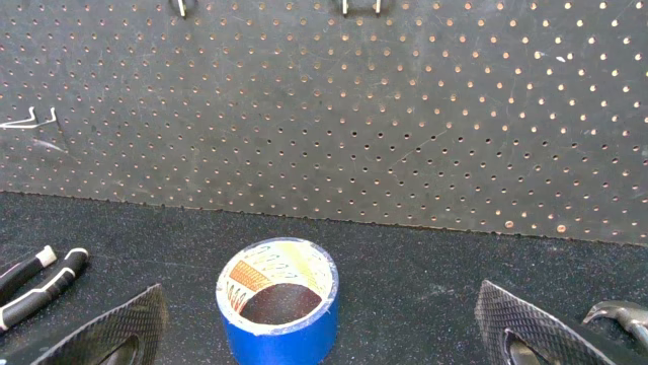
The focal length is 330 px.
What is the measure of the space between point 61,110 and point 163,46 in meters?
0.160

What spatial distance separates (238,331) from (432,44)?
10.72 inches

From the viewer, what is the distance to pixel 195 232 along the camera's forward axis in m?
0.365

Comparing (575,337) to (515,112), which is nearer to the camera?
(575,337)

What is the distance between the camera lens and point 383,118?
321 mm

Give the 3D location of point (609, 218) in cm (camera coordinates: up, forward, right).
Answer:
(-3.3, 32.8, 28.6)

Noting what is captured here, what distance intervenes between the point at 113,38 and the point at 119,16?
0.075 ft

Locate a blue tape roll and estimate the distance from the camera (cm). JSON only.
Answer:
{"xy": [278, 300], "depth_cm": 28.7}

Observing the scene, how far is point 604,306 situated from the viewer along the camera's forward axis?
0.876ft

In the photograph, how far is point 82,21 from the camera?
13.04 inches

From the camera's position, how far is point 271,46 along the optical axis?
0.310m

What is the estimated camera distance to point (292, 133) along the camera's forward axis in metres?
0.344

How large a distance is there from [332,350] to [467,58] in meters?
0.264

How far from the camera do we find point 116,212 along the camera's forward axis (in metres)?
0.402

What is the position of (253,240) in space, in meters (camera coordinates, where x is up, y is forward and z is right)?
(-0.059, 0.354, -0.073)

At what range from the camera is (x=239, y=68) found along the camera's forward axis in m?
0.324

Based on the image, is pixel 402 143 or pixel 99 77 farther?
pixel 99 77
